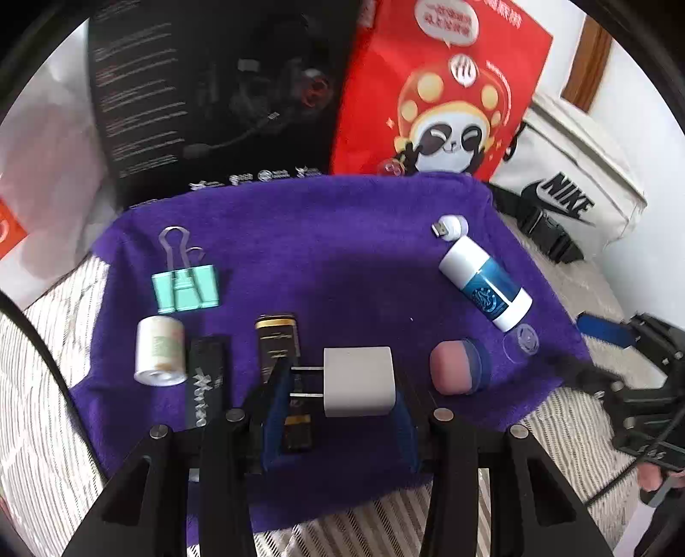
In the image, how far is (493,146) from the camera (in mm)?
244

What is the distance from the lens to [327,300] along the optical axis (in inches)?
6.73

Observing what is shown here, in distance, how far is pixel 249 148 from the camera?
0.19 meters

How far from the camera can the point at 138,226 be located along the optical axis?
146 millimetres

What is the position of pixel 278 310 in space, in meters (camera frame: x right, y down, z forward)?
(-0.037, 0.008, 0.162)

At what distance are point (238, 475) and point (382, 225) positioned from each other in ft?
0.68

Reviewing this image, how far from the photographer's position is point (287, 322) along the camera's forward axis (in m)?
0.15

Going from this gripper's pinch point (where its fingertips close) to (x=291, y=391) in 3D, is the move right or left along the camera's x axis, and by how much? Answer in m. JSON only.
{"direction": "left", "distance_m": 0.021}

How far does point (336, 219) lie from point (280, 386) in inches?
5.91

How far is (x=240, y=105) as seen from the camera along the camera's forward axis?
152 mm

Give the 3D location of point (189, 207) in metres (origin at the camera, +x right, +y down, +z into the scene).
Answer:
(-0.109, -0.066, 0.163)

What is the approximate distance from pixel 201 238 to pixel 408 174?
202 mm

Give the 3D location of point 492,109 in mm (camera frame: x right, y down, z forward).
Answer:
(167, -203, 193)

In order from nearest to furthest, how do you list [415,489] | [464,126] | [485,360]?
[415,489] → [485,360] → [464,126]

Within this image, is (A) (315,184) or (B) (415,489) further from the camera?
(A) (315,184)

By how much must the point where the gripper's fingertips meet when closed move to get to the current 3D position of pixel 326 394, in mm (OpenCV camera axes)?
(-4, 2, -35)

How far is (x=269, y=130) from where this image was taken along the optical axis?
0.592ft

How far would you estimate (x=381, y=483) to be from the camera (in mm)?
114

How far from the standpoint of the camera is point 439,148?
22.3cm

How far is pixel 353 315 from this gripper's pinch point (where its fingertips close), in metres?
0.05

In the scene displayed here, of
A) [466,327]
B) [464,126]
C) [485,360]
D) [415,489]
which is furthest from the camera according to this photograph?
[464,126]

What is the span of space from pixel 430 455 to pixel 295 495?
0.275 feet

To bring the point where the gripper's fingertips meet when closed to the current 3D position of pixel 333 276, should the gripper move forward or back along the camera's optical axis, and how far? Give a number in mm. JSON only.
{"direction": "forward", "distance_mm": 52}

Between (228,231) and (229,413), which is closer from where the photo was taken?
(229,413)

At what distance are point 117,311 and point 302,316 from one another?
0.388 ft

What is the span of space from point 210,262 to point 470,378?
188 mm
